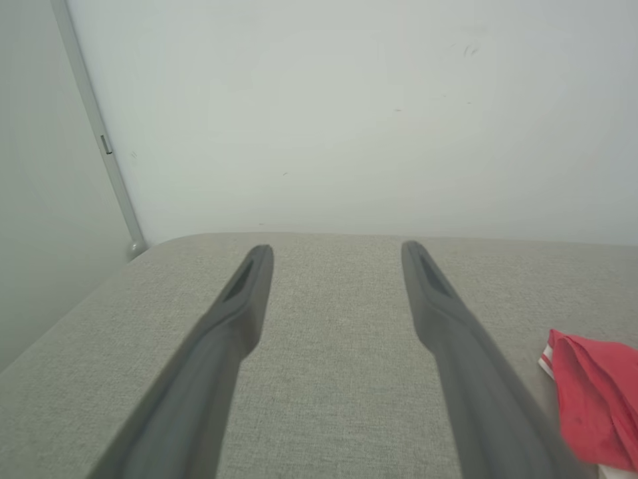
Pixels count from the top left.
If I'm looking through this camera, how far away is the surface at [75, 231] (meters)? Estimated at 0.616 m.
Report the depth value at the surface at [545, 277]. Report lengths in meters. Depth: 0.354 m.
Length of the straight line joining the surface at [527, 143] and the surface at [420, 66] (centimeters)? About 22.7 cm.
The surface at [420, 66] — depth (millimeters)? Depth: 505 mm.
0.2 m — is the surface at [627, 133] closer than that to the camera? nope
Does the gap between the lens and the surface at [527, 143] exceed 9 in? yep
